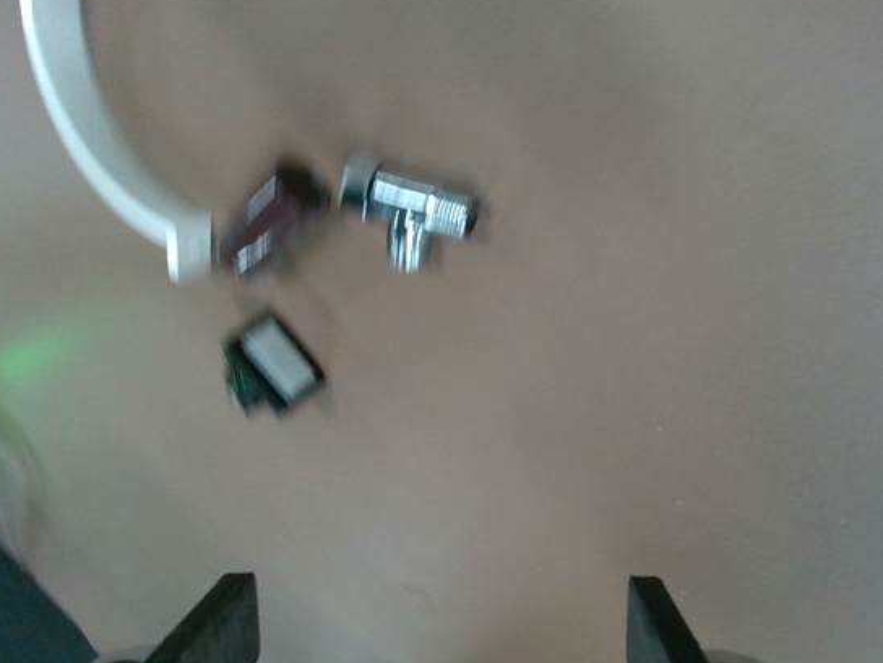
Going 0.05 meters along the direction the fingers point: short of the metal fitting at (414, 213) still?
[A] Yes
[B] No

A

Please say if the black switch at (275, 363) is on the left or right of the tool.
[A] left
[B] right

A

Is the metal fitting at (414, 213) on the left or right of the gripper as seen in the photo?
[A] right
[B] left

B

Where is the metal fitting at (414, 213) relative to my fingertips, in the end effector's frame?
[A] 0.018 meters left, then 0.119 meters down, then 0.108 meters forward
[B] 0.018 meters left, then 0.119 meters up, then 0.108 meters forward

B

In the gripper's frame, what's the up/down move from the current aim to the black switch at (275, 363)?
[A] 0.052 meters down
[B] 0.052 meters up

B

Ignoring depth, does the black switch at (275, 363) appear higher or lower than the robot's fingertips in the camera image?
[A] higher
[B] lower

A

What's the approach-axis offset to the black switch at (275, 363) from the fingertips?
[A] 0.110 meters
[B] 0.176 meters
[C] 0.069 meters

B

